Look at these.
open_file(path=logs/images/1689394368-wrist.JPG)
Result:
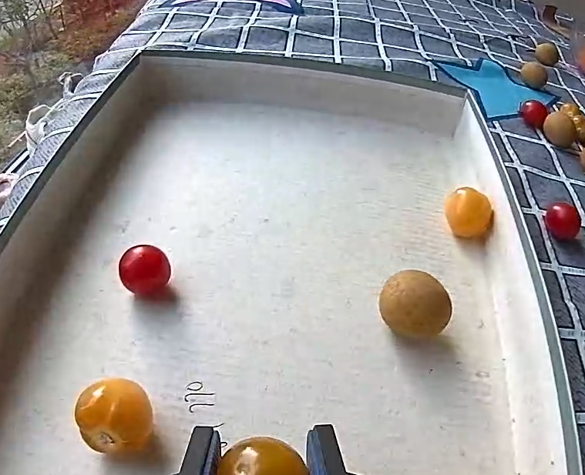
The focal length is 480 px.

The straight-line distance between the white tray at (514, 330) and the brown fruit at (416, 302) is 5 centimetres.
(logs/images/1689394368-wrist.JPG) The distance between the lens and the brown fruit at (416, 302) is 17 centimetres.
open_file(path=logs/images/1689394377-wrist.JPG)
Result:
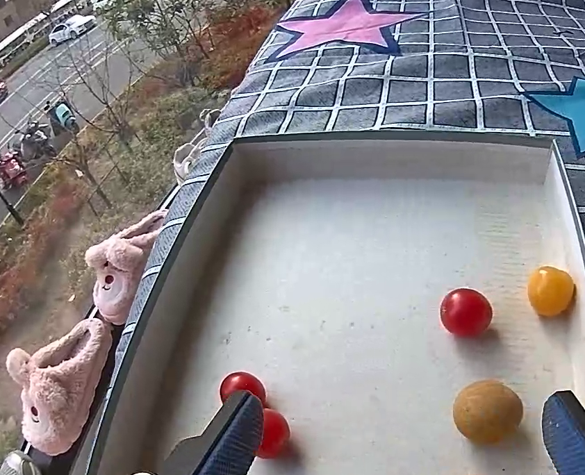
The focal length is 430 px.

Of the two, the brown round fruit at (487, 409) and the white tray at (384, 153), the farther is the white tray.
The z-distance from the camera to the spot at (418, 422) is 16 centimetres.
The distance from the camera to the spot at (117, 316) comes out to 74 centimetres.
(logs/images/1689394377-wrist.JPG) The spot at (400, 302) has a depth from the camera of 21 centimetres.
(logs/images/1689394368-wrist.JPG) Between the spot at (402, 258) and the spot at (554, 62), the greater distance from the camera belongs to the spot at (554, 62).
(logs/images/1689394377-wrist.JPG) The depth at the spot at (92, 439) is 65 centimetres.
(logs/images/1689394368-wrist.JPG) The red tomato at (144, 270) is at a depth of 17 centimetres.
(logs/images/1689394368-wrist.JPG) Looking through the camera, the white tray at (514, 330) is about 18 centimetres away.
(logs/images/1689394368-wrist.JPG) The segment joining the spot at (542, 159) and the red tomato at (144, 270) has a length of 27 centimetres.
